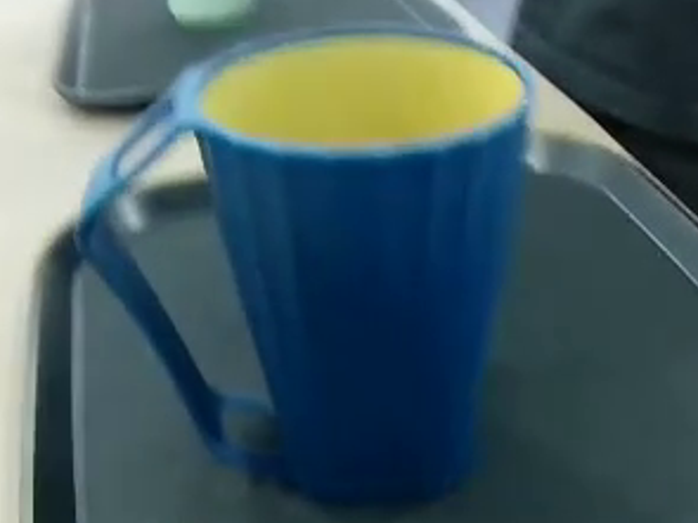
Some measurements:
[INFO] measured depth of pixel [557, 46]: 52.1 centimetres
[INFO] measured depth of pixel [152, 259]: 35.8 centimetres
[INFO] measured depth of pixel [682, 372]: 28.3 centimetres
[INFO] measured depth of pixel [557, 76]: 52.3 centimetres
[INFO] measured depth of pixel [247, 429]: 26.6 centimetres
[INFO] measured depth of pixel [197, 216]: 38.3 centimetres
